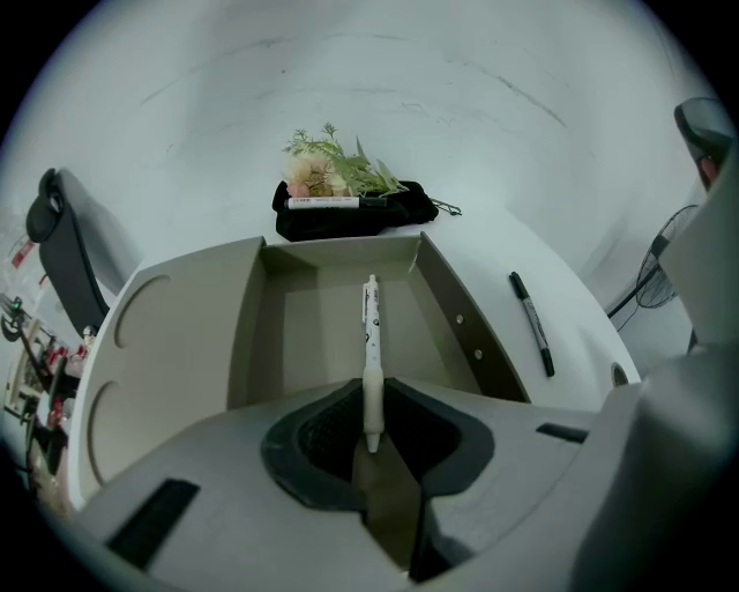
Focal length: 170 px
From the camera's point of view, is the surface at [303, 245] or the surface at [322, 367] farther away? the surface at [303, 245]
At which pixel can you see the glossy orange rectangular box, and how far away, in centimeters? not found
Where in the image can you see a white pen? [371, 331]
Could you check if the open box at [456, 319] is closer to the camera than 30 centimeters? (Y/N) Y
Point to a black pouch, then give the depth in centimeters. [351, 215], 22.1 centimeters
